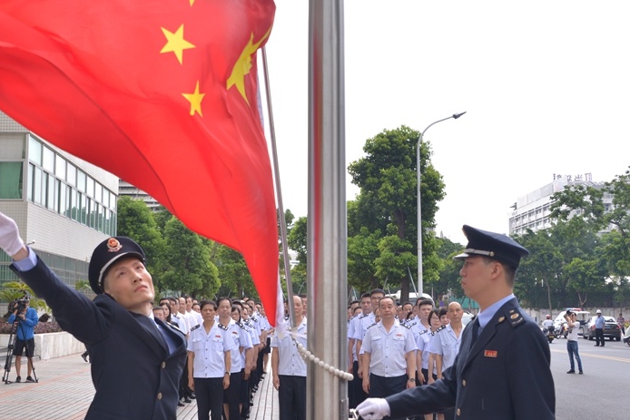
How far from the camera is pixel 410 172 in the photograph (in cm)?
4303

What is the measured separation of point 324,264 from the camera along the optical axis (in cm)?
268

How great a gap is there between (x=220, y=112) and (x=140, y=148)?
15.2 inches

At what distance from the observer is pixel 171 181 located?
10.8 feet

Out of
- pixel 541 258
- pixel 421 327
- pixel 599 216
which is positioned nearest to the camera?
pixel 421 327

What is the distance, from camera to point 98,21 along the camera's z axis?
11.0ft

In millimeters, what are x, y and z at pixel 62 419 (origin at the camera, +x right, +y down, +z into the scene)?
(-4010, 3326, 12306)

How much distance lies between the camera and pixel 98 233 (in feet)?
131

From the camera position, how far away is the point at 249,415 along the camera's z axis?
13523 mm

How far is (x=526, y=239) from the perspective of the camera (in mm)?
78192

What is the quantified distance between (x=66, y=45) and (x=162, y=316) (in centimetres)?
983

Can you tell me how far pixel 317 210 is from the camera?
108 inches

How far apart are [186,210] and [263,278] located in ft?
1.44

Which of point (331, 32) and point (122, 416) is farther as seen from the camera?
point (122, 416)

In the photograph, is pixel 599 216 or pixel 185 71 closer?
pixel 185 71

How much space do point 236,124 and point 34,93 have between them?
0.84 metres

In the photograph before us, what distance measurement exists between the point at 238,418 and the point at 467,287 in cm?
786

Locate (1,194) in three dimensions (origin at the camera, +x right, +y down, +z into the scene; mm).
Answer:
(-11676, -578, 28920)

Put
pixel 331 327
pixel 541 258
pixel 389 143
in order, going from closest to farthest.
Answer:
pixel 331 327
pixel 389 143
pixel 541 258

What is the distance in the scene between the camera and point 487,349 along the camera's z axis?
12.0ft

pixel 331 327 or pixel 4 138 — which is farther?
pixel 4 138

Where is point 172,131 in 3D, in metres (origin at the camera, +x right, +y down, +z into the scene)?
(-0.59, -0.33, 3.28)

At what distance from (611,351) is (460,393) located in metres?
32.8
